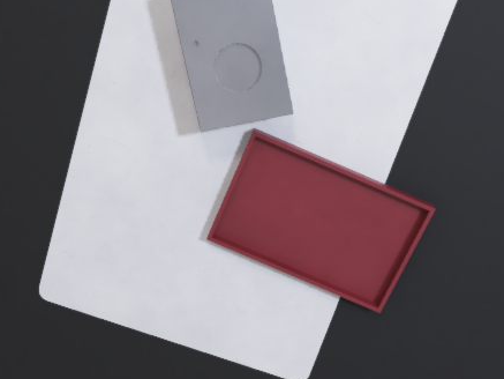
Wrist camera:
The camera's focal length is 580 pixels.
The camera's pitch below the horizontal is 74 degrees.
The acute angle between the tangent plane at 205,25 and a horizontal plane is 0 degrees.
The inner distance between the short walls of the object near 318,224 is 0.151 m.
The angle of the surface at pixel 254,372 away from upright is 88 degrees.
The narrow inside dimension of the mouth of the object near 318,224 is 0.093 m.
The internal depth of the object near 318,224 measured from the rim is 0.010 m.
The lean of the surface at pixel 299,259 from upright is 90 degrees.
